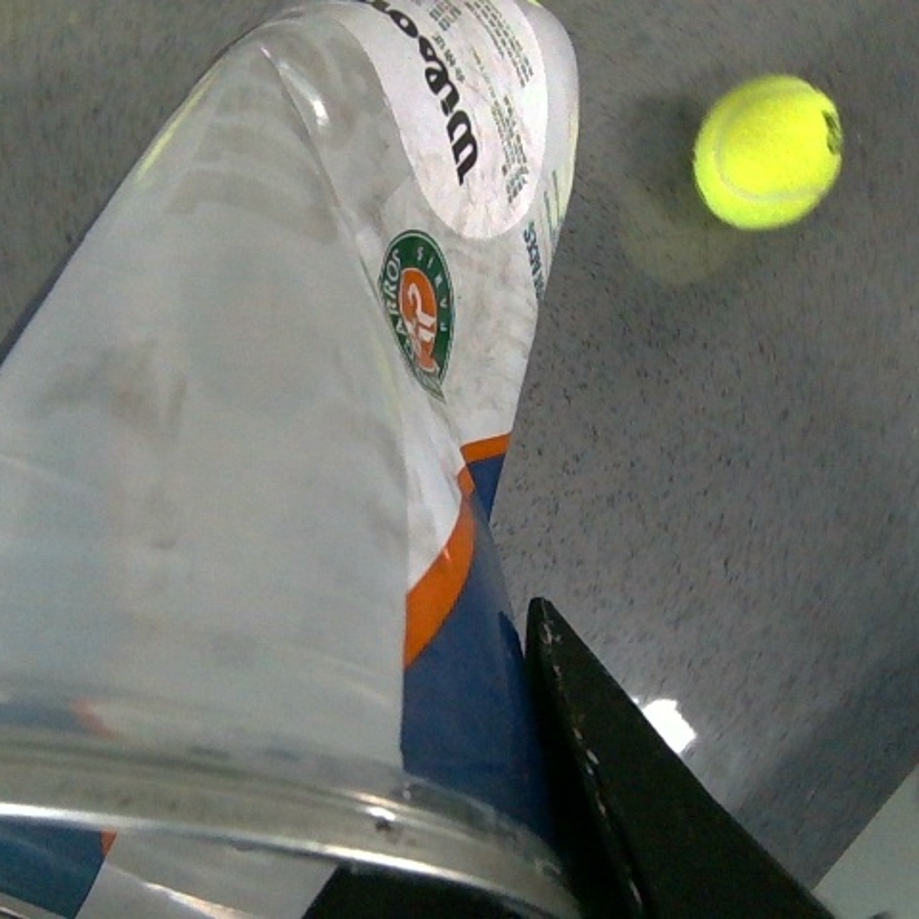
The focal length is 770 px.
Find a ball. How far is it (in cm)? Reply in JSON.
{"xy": [766, 163], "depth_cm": 35.0}
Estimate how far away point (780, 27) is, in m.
0.445
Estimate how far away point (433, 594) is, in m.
0.077
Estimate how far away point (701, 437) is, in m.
0.380
